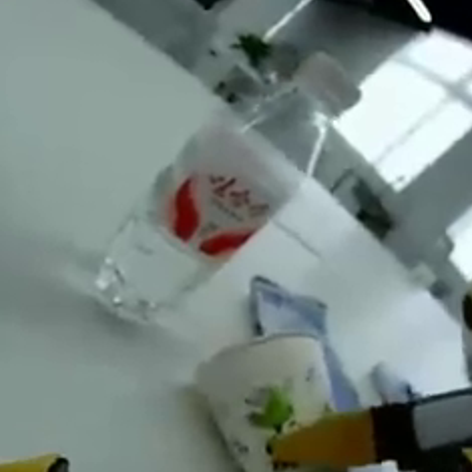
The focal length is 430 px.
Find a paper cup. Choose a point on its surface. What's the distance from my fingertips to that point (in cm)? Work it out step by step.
Where the fingertips would meet: at (238, 444), depth ~ 12.4 cm
Paper cup: at (266, 386), depth ~ 21.1 cm
Ahead = object depth - fingertip depth = 21.1 - 12.4 = 8.7 cm
Right of the fingertips ~ 1.2 cm
Down from the fingertips ~ 0.3 cm
Distance = sqrt(ahead**2 + right**2 + down**2) = sqrt(8.7**2 + 1.2**2 + 0.3**2) = 8.8 cm
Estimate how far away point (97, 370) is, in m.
0.194
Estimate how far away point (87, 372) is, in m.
0.189
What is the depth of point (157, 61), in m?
0.801
